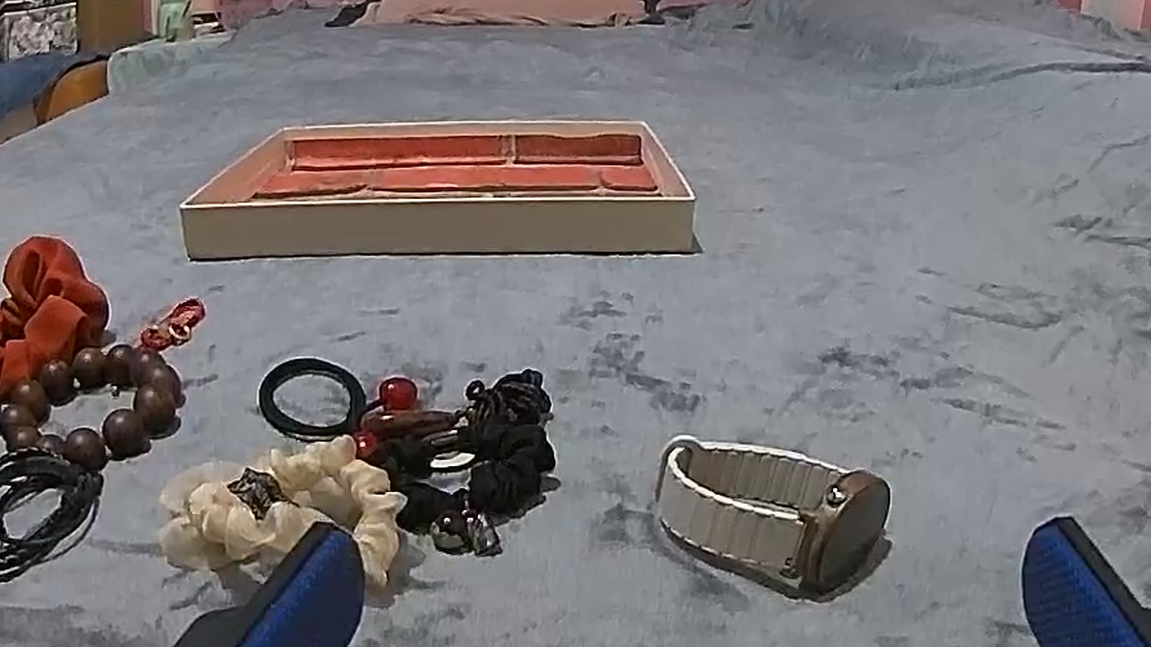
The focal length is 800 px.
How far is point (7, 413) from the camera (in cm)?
25.6
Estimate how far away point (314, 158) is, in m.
0.652
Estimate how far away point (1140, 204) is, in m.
0.549
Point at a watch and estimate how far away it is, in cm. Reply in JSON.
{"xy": [789, 518], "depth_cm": 24.7}
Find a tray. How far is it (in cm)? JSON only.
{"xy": [559, 208], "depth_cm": 47.5}
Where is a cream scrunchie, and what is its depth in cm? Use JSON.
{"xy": [323, 483], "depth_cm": 23.8}
